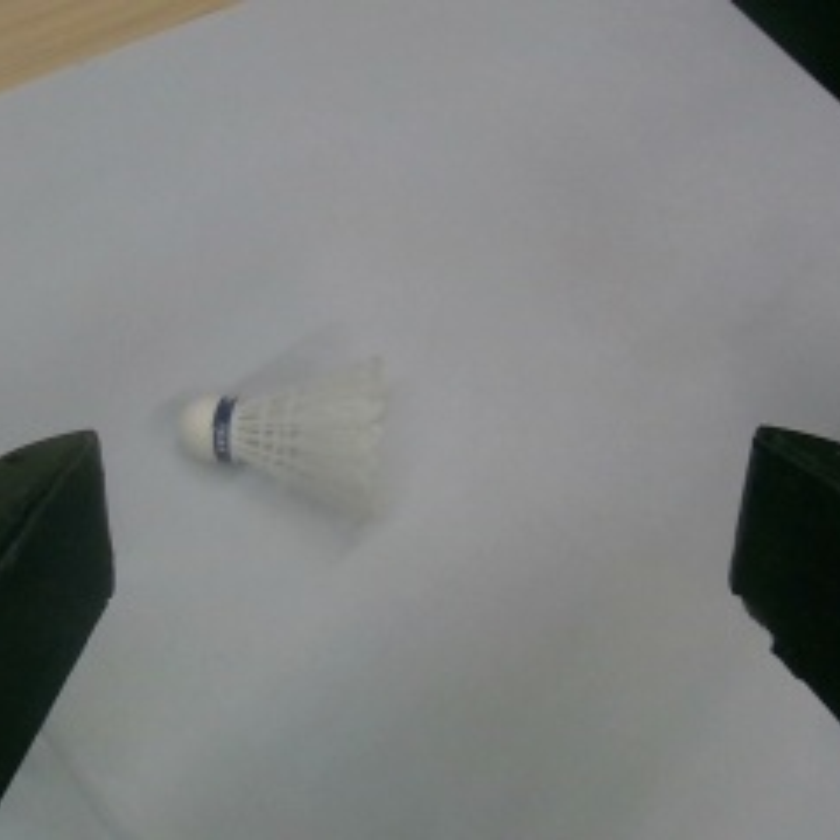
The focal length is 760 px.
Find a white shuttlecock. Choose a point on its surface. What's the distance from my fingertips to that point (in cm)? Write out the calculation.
Where the fingertips would meet: pixel (412, 470), depth ≈ 11.4 cm
White shuttlecock: pixel (302, 432), depth ≈ 27.7 cm
Forward = object depth - fingertip depth = 27.7 - 11.4 = 16.3 cm
Right of the fingertips ≈ -2.6 cm
Down from the fingertips ≈ -0.3 cm
Distance = √(forward² + right² + down²) = √(16.3² + (-2.6)² + (-0.3)²) = 16.5 cm
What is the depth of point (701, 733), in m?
0.314
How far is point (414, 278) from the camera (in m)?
0.367
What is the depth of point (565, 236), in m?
0.397
